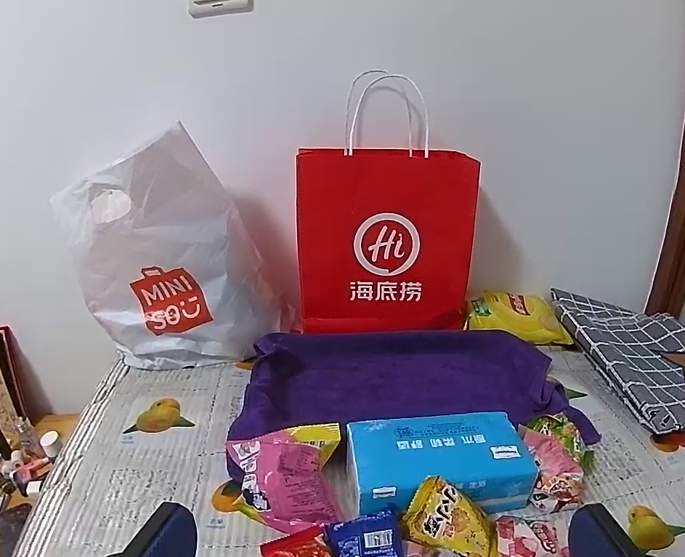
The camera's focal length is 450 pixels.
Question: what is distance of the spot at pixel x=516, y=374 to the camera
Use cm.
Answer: 52.7 centimetres

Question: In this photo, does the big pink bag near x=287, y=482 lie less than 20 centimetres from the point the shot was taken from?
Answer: No

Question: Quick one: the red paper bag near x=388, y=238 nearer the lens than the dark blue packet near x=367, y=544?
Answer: No

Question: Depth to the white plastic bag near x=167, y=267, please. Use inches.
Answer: 20.2 inches

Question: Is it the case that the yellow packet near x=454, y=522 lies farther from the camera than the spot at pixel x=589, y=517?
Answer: Yes

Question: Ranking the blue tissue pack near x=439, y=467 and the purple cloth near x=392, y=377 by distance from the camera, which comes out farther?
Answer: The purple cloth

